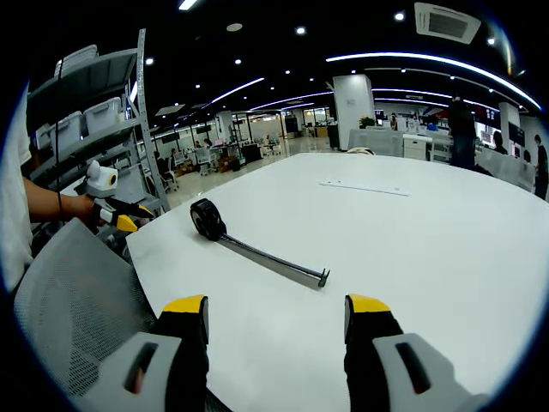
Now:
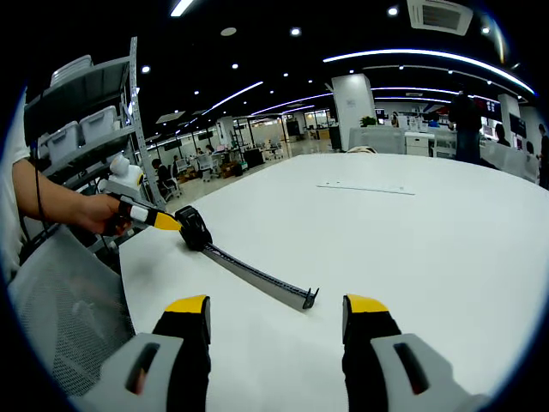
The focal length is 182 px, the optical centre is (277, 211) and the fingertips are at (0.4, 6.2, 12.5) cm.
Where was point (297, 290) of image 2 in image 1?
[310, 273]
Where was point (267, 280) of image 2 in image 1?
[282, 265]
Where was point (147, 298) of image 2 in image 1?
[162, 285]
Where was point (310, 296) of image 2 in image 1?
[323, 276]
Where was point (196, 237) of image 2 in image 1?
[211, 228]
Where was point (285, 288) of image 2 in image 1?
[299, 271]
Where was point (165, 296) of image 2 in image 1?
[180, 283]
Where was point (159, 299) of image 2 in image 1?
[174, 287]
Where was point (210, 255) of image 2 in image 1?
[226, 244]
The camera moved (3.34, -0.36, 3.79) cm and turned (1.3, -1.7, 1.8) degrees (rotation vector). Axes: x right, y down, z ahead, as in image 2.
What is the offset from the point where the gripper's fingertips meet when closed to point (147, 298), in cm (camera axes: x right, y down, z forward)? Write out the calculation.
In image 1: (162, 285)
Lens distortion: too large to triangulate
Depth ≈ 22.3 cm
Right of the camera ≈ -22.1 cm
Down from the camera ≈ 14.7 cm
Offset = (right, down, depth) - fingertips = (-22.1, 14.7, 22.3) - (0.4, 6.2, 12.5) = (-22.5, 8.5, 9.8) cm
Would closing now pinch that exact spot? no
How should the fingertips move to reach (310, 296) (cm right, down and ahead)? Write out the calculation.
In image 1: (323, 276)
Lens distortion: too large to triangulate
Depth ≈ 18.4 cm
Right of the camera ≈ 3.6 cm
Down from the camera ≈ 9.4 cm
Offset = (right, down, depth) - fingertips = (3.6, 9.4, 18.4) - (0.4, 6.2, 12.5) = (3.2, 3.2, 5.9) cm
Would closing now pinch that exact spot? no
